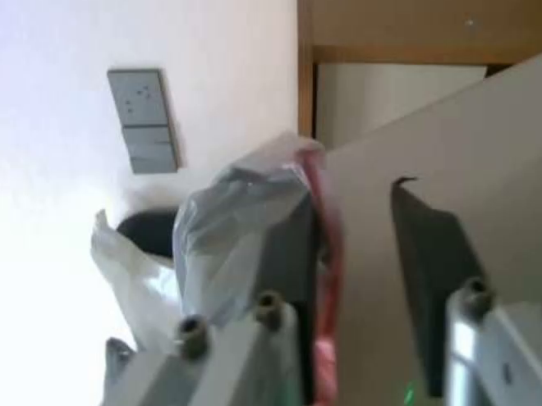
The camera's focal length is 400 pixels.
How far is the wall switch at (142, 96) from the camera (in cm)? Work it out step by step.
Physical span ≈ 8.6 cm
Opposite edges: (115, 101), (162, 93)
Span in pixels = √((162 − 115)² + (101 − 93)²) = 48 px
Distance = focal length × physical span / span in pixels = 400 × 8.6 / 48 = 71.7 cm
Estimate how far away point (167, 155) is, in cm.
78.7
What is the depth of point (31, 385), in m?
1.169
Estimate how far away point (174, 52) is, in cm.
68.6
